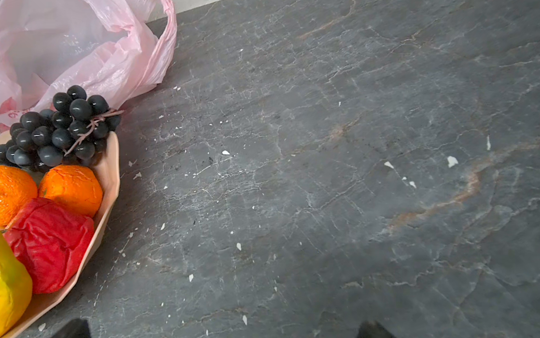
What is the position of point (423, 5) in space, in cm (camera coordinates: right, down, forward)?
(18.7, -19.2, 38.7)

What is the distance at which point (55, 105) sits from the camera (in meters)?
0.257

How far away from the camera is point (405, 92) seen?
0.314m

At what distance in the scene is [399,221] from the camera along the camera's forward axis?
0.241 metres

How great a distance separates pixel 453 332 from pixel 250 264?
0.142 meters

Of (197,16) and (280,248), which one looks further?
(197,16)

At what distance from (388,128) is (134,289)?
285mm

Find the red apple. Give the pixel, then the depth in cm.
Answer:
(49,241), 19.1 cm

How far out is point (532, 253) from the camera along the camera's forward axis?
0.219 metres

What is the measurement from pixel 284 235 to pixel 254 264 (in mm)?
36

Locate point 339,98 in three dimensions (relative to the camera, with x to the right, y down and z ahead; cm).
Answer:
(7.4, -7.4, 32.5)

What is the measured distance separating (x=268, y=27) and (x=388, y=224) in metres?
0.322

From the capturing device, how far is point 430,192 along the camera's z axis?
0.252 m

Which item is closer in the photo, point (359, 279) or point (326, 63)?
point (359, 279)

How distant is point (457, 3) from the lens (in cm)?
37.6

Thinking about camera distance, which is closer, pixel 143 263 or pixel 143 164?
pixel 143 263

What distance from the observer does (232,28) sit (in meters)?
0.442

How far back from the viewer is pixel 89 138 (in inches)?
9.97
